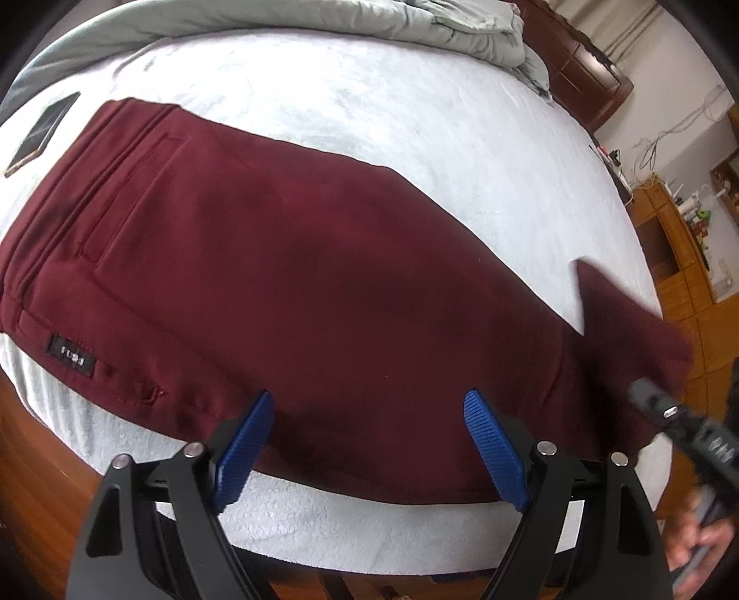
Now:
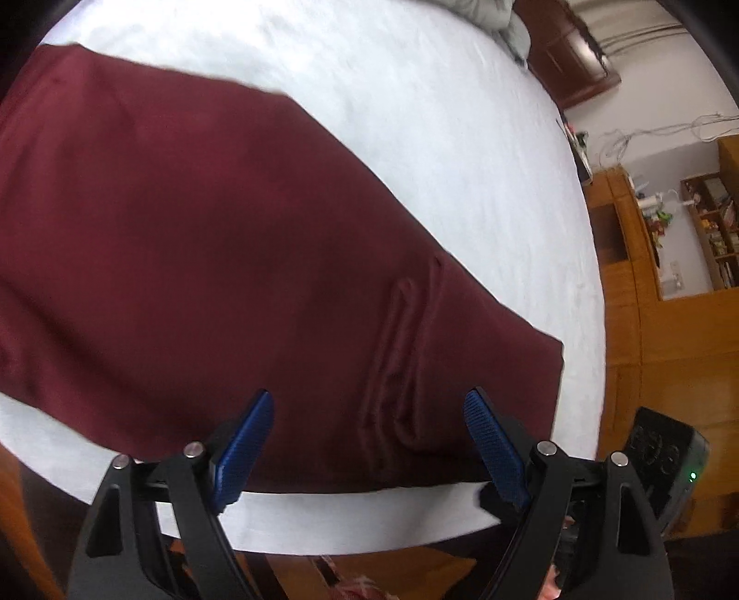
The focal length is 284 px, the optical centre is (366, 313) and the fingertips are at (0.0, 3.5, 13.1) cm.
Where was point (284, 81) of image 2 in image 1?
[376, 154]
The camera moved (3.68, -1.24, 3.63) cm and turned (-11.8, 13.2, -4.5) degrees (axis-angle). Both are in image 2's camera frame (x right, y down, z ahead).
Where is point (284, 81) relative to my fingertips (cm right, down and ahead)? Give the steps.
In image 1: (376, 154)
Lens distortion: too large to triangulate
Estimated depth ≈ 16.3 cm
Right of the camera ≈ -6.5 cm
Down from the camera ≈ -18.5 cm
Offset = (right, down, depth) − fingertips = (-6.5, -18.5, 16.3) − (0.0, 3.5, 13.1) = (-6.5, -22.0, 3.2) cm
Is that point where the fingertips would close? no
